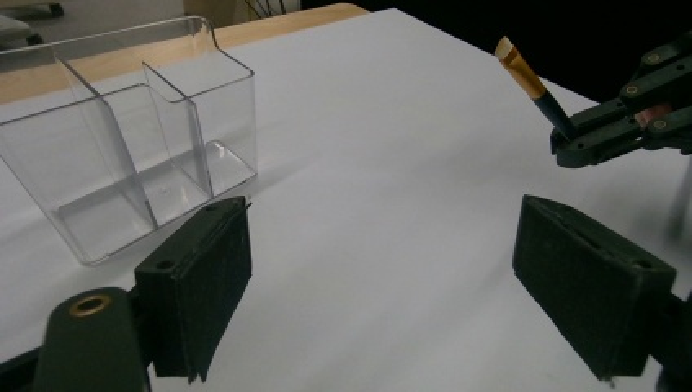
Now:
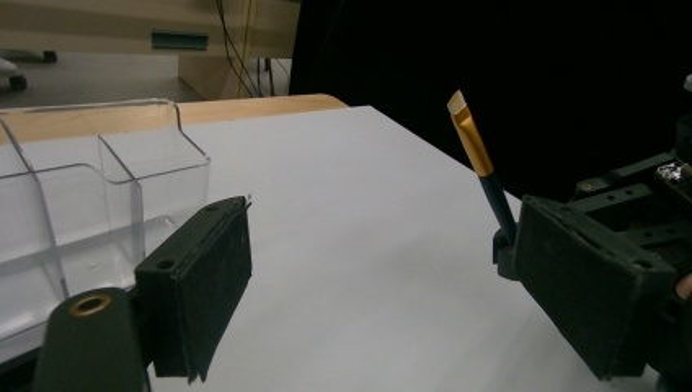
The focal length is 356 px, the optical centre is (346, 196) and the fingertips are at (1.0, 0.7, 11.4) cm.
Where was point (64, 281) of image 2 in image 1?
[148, 203]
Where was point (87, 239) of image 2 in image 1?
[158, 165]
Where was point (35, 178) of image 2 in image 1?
[102, 101]
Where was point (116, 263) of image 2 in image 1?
[182, 188]
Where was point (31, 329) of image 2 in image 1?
[129, 245]
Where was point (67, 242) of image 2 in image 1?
[144, 169]
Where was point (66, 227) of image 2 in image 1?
[137, 155]
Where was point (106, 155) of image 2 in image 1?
[154, 80]
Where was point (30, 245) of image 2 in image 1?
[106, 177]
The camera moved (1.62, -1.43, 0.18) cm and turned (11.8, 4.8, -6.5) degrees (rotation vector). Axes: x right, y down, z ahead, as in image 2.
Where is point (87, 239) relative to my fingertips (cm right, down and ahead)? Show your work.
Match in image 1: (158, 165)
Lens distortion: small
With the camera's turn undone = (158, 165) rotated by (-11.8, -4.8, 6.5) degrees = (119, 215)
Disparity in x = 119 − 87 = 32 px
Pixels from centre = 119 − 346 = -227 px
Depth = (focal length × move right − pixels from centre × move ahead) ÷ disparity = (356 × 1.62 − (-227) × 0.18) ÷ 32 = (576.72 − (-40.86)) ÷ 32 = 617.58 ÷ 32 = 19.3 cm
Right of the camera ≈ -14.2 cm
Down from the camera ≈ 2.4 cm
Offset = (right, down, depth) − fingertips = (-14.2, 2.4, 19.3) − (1.0, 0.7, 11.4) = (-15.2, 1.7, 7.9) cm
Is that point where the fingertips would close? no
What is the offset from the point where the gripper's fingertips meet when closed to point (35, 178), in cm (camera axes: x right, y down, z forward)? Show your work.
Match in image 1: (102, 101)
Lens distortion: small
With the camera's turn undone = (102, 101) rotated by (-11.8, -4.8, 6.5) degrees = (76, 144)
Disparity in x = 76 − 35 = 41 px
Pixels from centre = 76 − 346 = -270 px
Depth = (focal length × move right − pixels from centre × move ahead) ÷ disparity = (356 × 1.62 − (-270) × 0.18) ÷ 41 = (576.72 − (-48.6)) ÷ 41 = 625.32 ÷ 41 = 15.3 cm
Right of the camera ≈ -13.6 cm
Down from the camera ≈ -0.8 cm
Offset = (right, down, depth) − fingertips = (-13.6, -0.8, 15.3) − (1.0, 0.7, 11.4) = (-14.6, -1.5, 3.9) cm
Is that point where the fingertips would close? no
